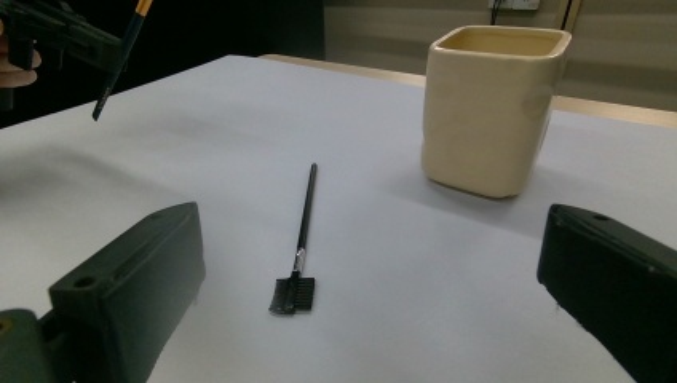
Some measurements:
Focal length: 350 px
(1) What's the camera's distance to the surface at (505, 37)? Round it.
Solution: Measured from the camera, the surface at (505, 37) is 11 in away.
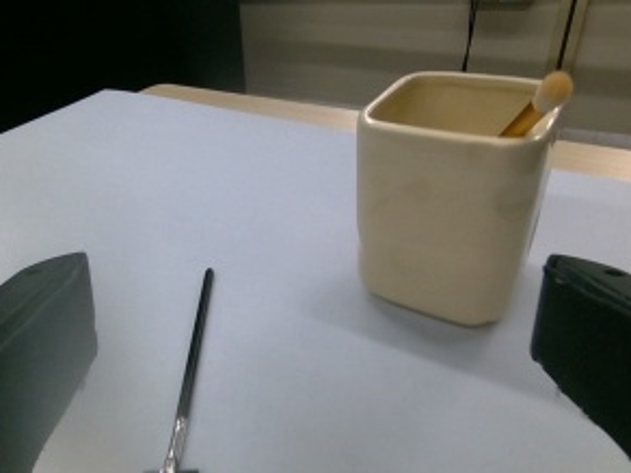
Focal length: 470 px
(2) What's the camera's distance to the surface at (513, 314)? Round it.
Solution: Measured from the camera, the surface at (513, 314) is 11 in away.
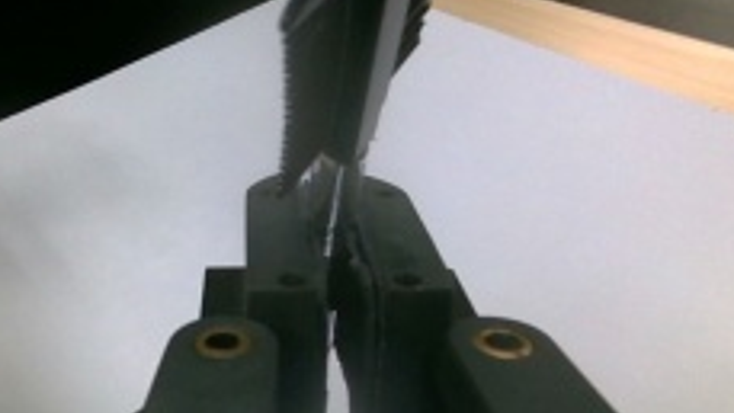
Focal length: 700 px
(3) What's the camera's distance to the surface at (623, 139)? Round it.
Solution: Measured from the camera, the surface at (623, 139) is 17 in away.
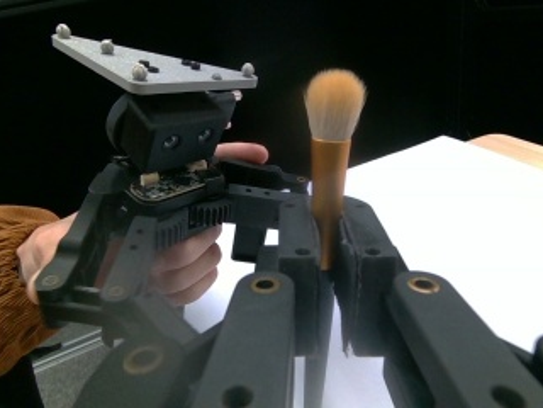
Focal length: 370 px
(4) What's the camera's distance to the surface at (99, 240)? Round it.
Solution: Measured from the camera, the surface at (99, 240) is 6 in away.
